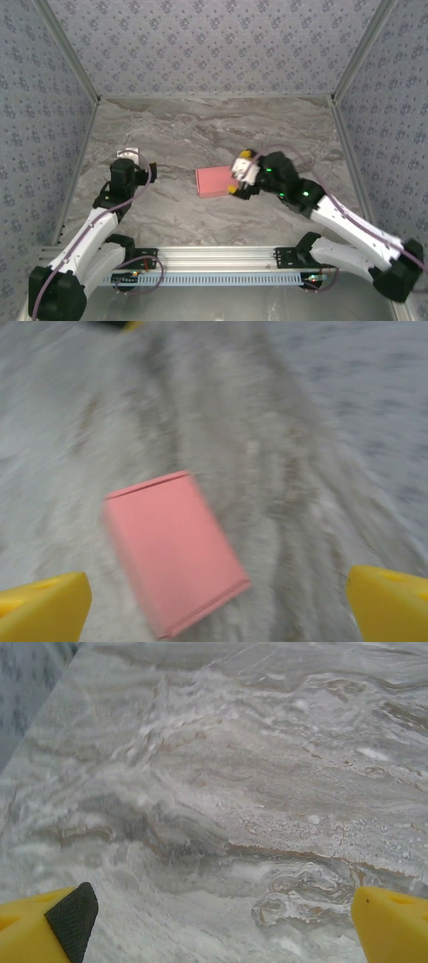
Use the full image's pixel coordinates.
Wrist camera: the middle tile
The left/right displacement of the paper box @ (170, 548) relative to the tool tip is 0.046 metres to the left.
The paper box @ (170, 548) lies at roughly 0.267 metres from the camera.
